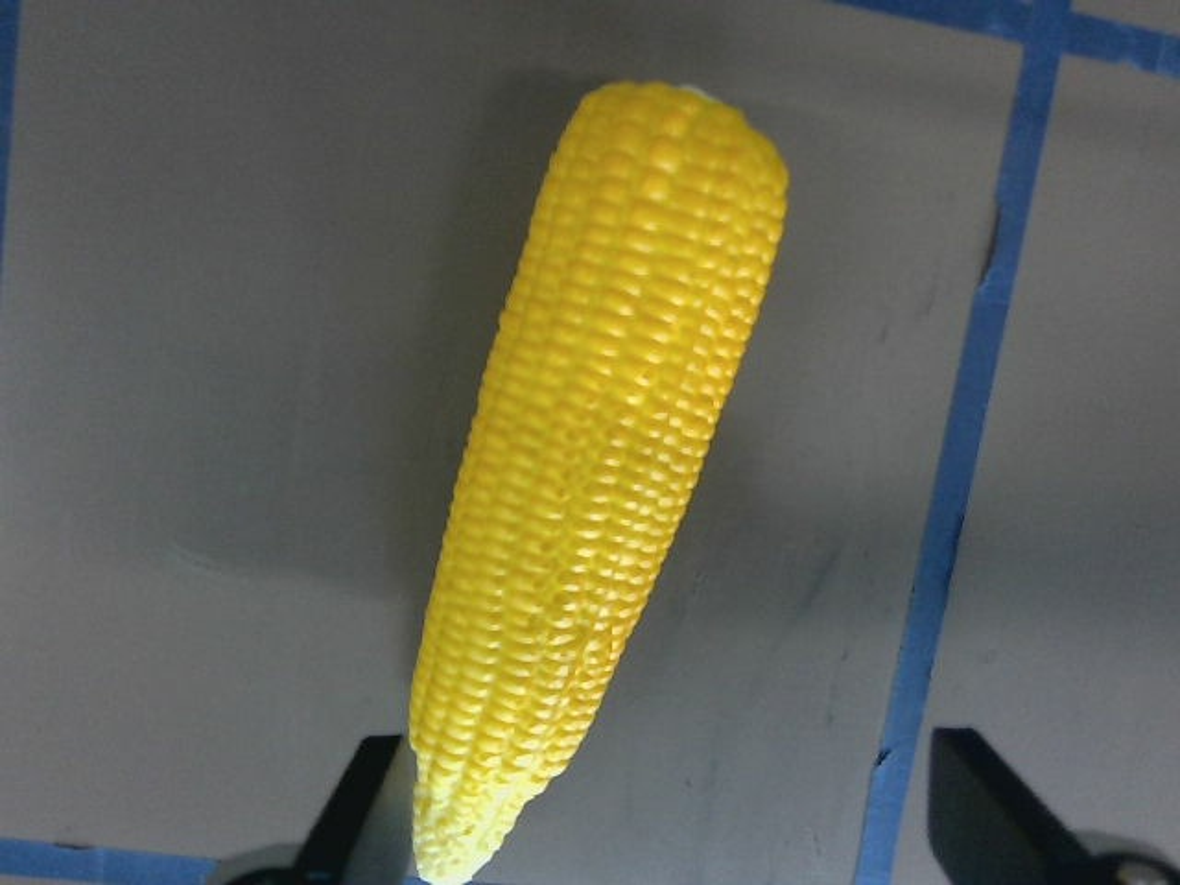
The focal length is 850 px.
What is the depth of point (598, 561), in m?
0.17
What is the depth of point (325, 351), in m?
0.20
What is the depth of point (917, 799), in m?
0.23
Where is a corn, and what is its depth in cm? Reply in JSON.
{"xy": [629, 314], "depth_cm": 16.2}
